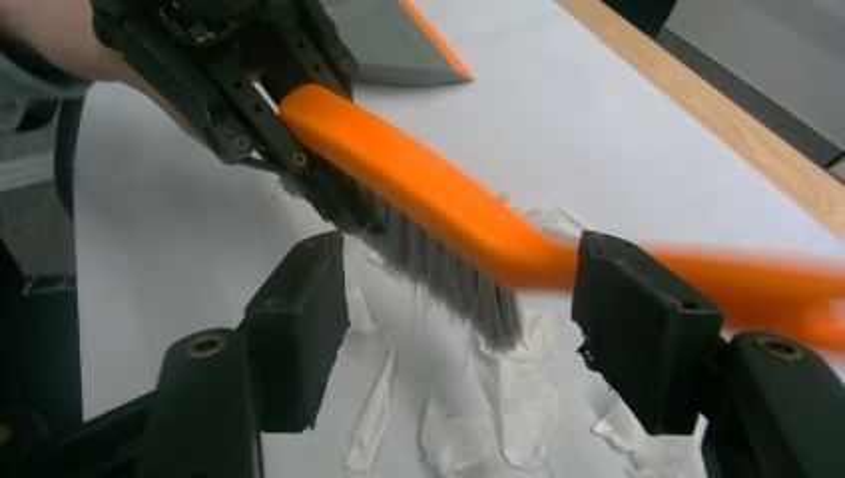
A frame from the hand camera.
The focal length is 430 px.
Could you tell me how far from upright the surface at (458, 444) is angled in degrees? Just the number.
89

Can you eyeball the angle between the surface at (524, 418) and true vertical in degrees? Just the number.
87

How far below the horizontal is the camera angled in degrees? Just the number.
55

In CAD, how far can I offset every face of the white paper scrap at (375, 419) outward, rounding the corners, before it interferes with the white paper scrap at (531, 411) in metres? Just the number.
0.059

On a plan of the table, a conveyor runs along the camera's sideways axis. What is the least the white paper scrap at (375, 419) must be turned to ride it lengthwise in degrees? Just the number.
71

